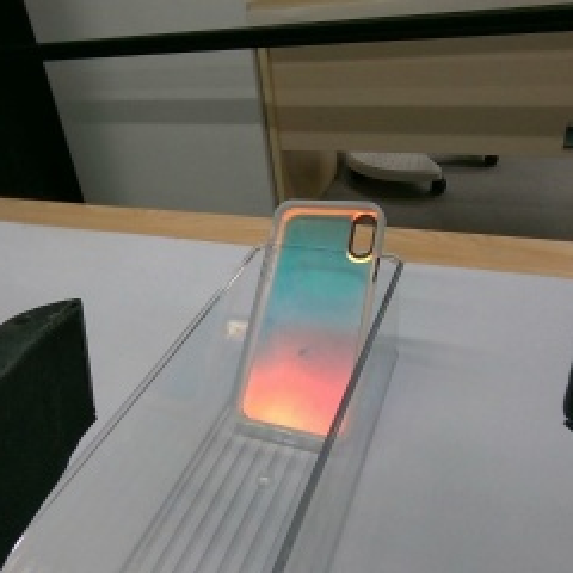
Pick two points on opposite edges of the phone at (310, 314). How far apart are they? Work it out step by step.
Actual size ≈ 14.7 cm
Edge pixels: (285, 431), (336, 201)
Apparent size = sqrt((336 - 285)^2 + (431 - 201)^2) = 236 px
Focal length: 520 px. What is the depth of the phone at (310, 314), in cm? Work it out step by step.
Distance from the camera = focal length * actual size / apparent size = 520 * 14.7 / 236 = 32.4 cm
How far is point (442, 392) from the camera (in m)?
0.317
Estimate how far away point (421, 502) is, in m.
0.258
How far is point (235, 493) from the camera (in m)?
0.274
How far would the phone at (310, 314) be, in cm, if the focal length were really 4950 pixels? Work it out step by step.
Distance from the camera = focal length * actual size / apparent size = 4950 * 14.7 / 236 = 308.3 cm
